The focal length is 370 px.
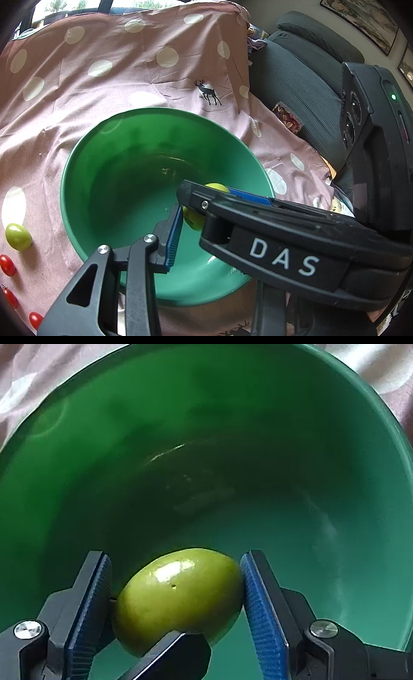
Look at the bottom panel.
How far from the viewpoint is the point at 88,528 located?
0.730 ft

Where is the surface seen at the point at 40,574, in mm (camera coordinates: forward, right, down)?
(205, -99, 40)

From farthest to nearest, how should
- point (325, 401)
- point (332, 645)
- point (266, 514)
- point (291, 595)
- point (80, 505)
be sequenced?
point (80, 505) > point (266, 514) > point (325, 401) > point (291, 595) > point (332, 645)

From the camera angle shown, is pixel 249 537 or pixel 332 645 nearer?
pixel 332 645

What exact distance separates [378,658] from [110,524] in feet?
0.579

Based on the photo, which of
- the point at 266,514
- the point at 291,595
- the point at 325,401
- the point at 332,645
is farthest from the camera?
the point at 266,514

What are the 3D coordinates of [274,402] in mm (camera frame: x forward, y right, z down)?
(174, 34, -53)

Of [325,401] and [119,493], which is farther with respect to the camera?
[119,493]

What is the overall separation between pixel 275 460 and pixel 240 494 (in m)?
0.027

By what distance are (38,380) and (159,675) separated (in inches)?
12.50

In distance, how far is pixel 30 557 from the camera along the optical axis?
0.665ft

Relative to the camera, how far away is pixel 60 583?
0.210 m

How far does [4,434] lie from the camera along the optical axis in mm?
275

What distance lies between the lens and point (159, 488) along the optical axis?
222 mm

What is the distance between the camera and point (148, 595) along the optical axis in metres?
0.109

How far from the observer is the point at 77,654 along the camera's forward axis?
0.260ft

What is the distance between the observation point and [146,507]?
0.725 ft

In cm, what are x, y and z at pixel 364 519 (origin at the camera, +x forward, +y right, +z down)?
(14.7, 6.7, 0.4)

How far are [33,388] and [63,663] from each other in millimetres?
308

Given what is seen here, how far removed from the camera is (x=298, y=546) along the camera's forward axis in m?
0.180

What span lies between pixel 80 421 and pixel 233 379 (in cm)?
9.2
